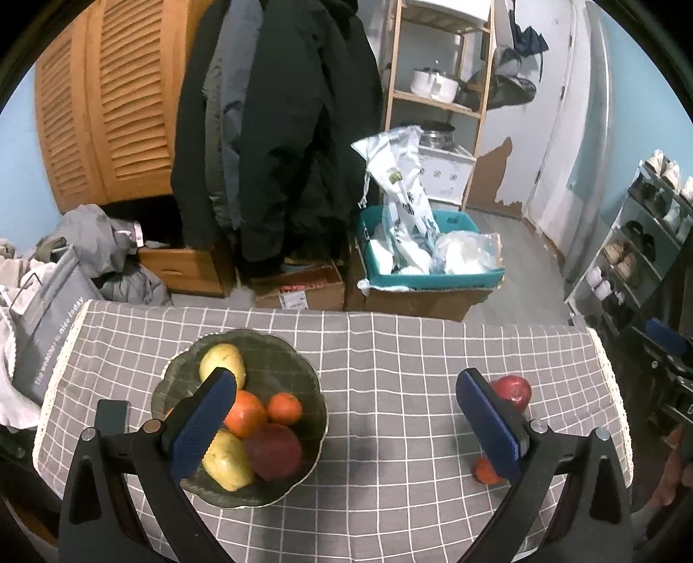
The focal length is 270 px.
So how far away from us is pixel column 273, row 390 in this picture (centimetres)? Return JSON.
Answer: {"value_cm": 34.8}
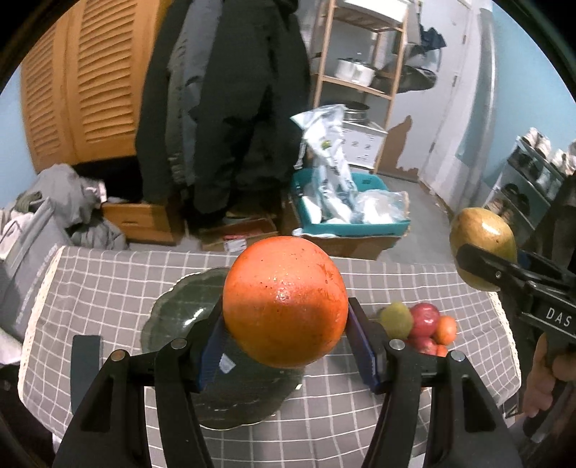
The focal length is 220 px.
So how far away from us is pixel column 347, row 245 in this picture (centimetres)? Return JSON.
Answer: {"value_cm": 62.9}
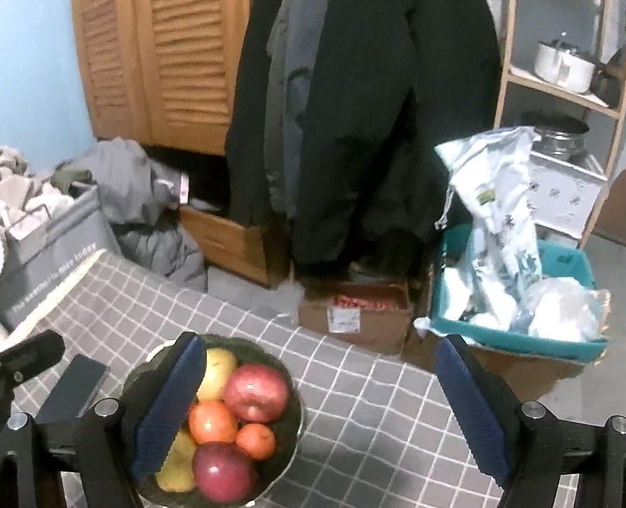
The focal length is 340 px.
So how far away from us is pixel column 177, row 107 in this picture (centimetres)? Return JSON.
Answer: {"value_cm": 79.2}
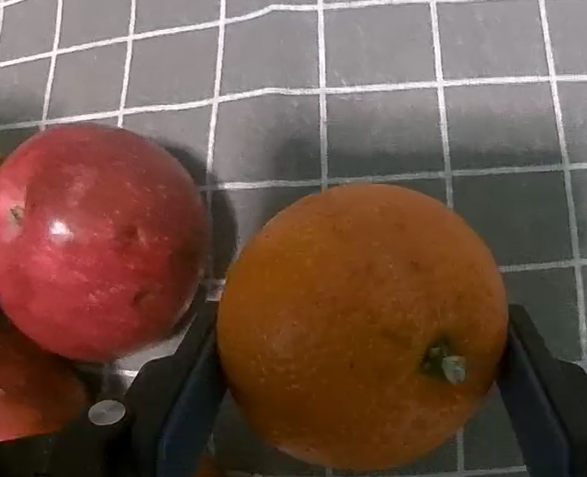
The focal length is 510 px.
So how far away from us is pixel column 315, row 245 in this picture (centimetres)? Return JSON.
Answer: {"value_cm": 9.4}
